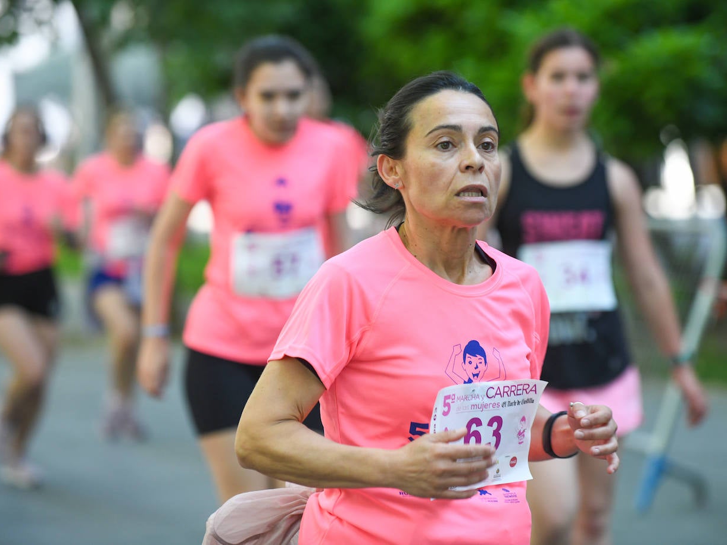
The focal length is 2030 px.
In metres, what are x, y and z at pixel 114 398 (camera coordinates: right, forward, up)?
(-1.82, 14.83, -0.92)

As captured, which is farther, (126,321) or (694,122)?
(694,122)

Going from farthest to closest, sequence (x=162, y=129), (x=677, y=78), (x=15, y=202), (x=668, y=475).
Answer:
(x=162, y=129)
(x=677, y=78)
(x=15, y=202)
(x=668, y=475)

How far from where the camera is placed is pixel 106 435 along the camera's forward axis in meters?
14.9

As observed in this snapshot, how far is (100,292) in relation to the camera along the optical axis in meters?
15.4

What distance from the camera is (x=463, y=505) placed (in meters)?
4.26

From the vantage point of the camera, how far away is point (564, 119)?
7613 mm

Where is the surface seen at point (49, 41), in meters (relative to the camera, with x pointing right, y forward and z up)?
(-3.17, 20.53, 2.34)

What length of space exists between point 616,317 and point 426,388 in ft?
11.9

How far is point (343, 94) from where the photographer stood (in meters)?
31.3

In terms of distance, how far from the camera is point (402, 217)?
481 cm

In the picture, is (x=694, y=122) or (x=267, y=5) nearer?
(x=694, y=122)

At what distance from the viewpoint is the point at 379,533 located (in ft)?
13.6

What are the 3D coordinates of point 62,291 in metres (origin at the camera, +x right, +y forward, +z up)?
(-5.03, 33.93, -0.31)

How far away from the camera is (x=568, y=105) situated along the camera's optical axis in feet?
24.9

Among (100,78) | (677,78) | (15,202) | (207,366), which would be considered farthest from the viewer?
(100,78)

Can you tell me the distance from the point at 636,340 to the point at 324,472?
9357 millimetres

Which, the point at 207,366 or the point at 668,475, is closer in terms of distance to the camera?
the point at 207,366

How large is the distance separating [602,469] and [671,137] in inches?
477

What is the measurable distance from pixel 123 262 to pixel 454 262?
1091 cm

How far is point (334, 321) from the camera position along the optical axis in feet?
13.5

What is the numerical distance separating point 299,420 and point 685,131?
1543 centimetres

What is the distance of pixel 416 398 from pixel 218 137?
11.9 ft
